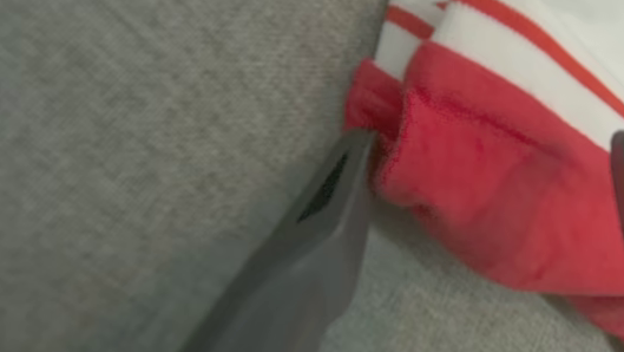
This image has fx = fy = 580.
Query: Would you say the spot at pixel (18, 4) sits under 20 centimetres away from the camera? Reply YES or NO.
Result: YES
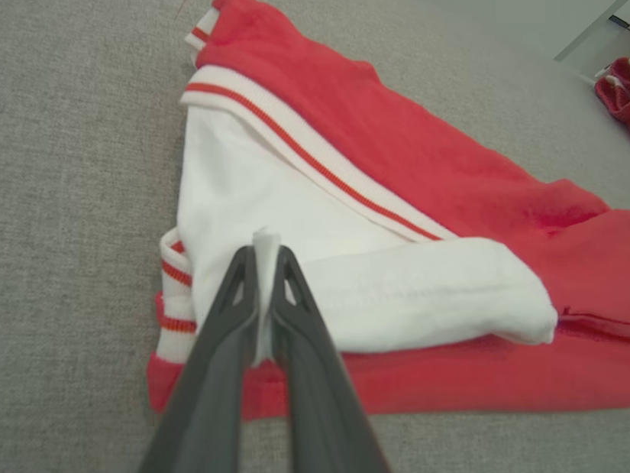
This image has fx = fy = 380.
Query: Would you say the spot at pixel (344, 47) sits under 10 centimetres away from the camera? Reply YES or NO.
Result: NO
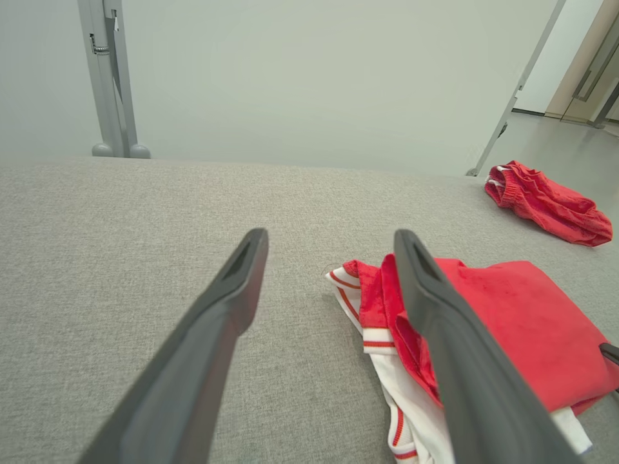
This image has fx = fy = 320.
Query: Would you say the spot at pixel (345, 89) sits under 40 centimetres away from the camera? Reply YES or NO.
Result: NO
